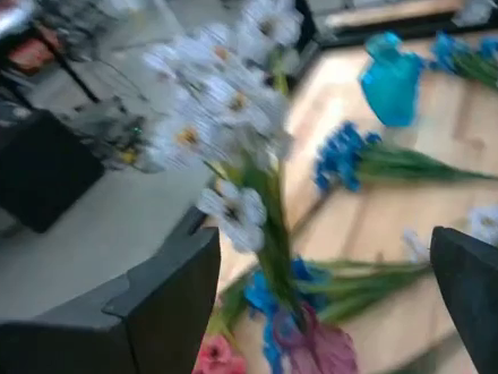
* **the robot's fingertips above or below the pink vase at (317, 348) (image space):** above
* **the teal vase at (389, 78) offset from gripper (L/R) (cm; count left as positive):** -11.9
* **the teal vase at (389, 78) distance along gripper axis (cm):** 42.1
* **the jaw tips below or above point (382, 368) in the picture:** above
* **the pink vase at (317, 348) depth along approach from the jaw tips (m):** 0.138
